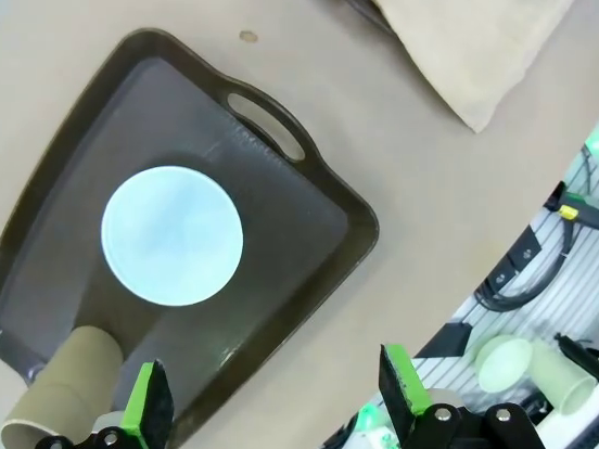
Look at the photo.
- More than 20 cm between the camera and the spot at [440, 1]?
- yes
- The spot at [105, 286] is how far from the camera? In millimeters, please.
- 357 mm
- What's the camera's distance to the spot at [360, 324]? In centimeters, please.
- 41.2 cm
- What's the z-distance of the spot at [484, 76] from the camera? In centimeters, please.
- 32.6 cm
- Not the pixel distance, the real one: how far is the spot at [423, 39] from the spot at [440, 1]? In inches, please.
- 2.1 in
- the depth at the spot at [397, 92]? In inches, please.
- 13.6 in
